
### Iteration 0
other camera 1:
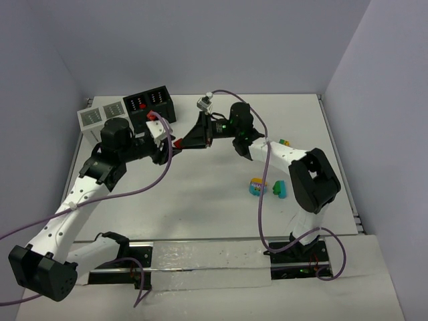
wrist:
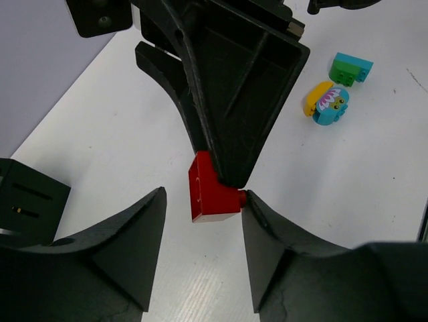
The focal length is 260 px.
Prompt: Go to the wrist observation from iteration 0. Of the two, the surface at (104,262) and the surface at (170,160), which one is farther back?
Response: The surface at (170,160).

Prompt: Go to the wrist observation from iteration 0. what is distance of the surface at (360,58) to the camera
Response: 49.6 cm.


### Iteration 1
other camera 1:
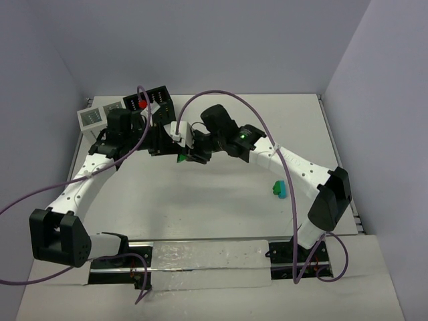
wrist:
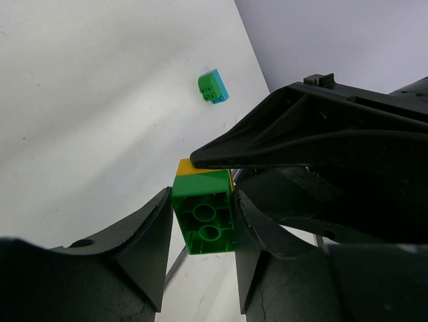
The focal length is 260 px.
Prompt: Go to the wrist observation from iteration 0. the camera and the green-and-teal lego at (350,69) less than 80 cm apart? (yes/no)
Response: Yes.

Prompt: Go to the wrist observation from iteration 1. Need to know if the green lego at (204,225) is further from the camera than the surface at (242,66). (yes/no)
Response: No.

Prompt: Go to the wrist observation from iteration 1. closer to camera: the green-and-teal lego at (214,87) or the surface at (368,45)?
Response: The green-and-teal lego at (214,87).

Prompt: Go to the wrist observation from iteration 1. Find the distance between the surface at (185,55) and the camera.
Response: 49.9 cm.

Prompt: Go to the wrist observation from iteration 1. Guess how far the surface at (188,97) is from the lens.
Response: 49.4 cm.

